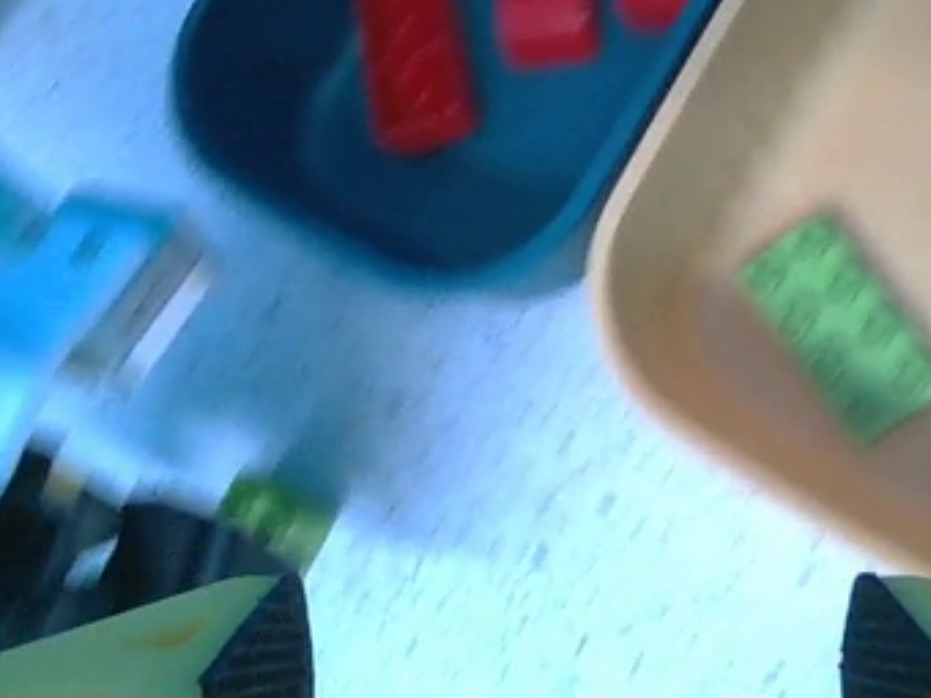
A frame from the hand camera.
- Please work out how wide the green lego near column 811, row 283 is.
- 1.2 in
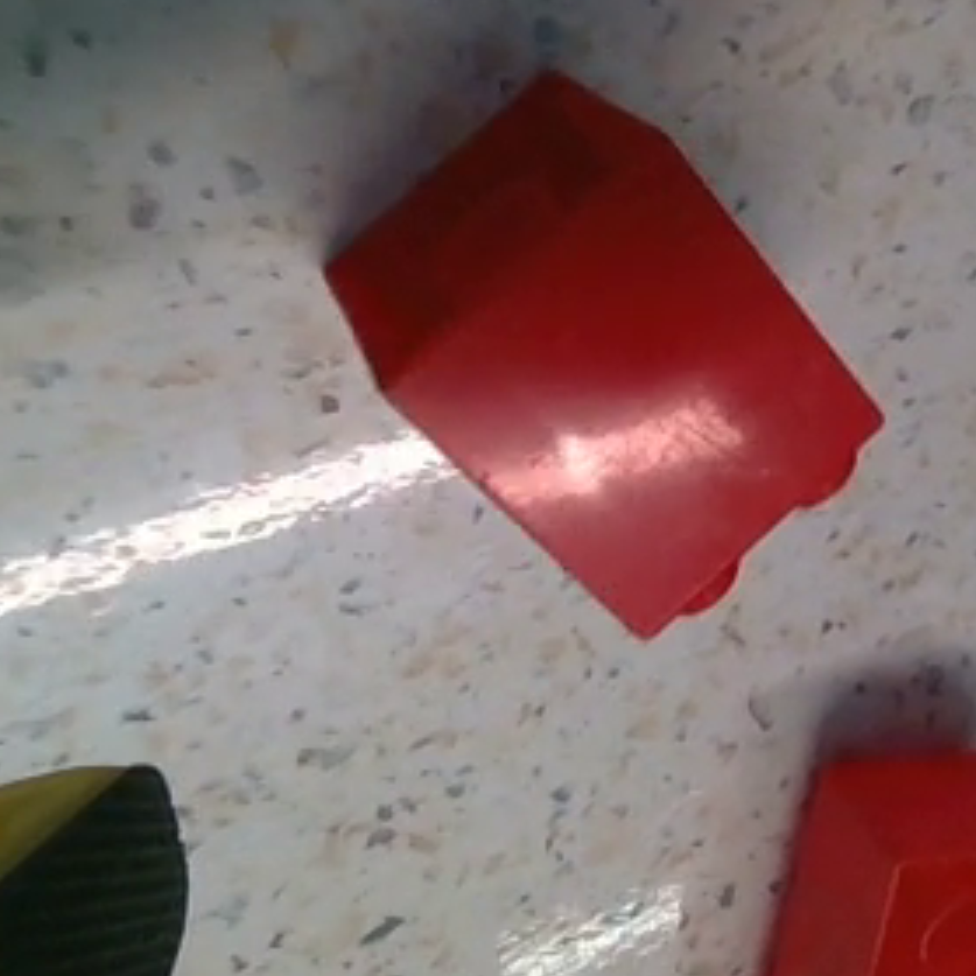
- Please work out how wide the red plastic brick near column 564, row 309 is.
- 1.2 in
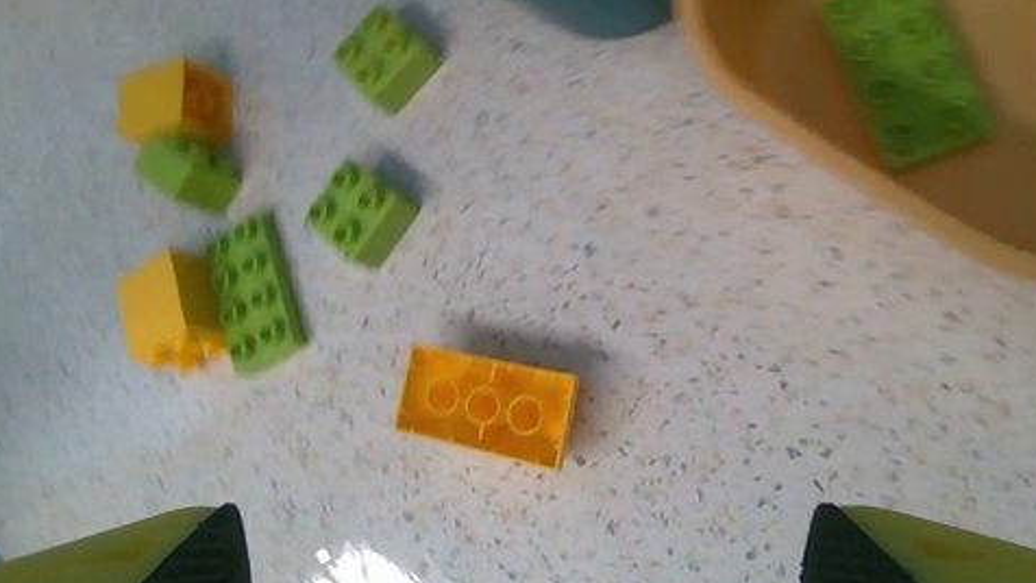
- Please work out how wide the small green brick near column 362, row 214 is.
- 1.4 in
